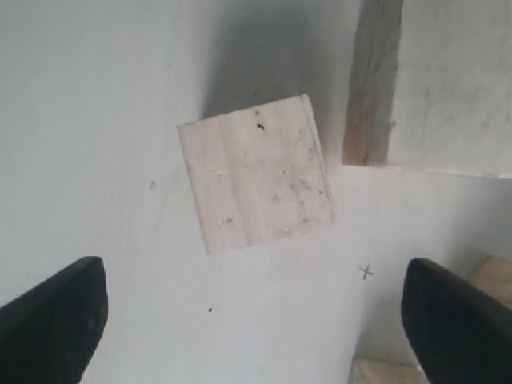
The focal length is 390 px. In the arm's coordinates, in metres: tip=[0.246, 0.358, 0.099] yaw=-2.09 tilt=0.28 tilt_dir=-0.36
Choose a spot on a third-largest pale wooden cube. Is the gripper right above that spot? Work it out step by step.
Third-largest pale wooden cube: at (254, 163)
Spot straight below the gripper: (256, 238)
Offset right in the image ≈ -0.001 m
Offset up in the image ≈ 0.033 m
Image right, in the arm's axes = (cos(yaw), sin(yaw)) = (cos(-2.09), sin(-2.09)) = (-0.496, -0.868)
Image up, in the arm's axes = (-sin(yaw), cos(yaw)) = (0.868, -0.496)
Move = offset right × image right + offset up × image up = -0.001 × (-0.496, -0.868) + 0.033 × (0.868, -0.496) = (0.029, -0.015) m
Goal = tip + move = (0.246, 0.358) + (0.029, -0.015) = (0.275, 0.343) m
Distance to move = √(0.029² + (-0.015)²) = 0.033 m
Lined up (within 0.02 m)? 0.033 ≥ 0.02, so no
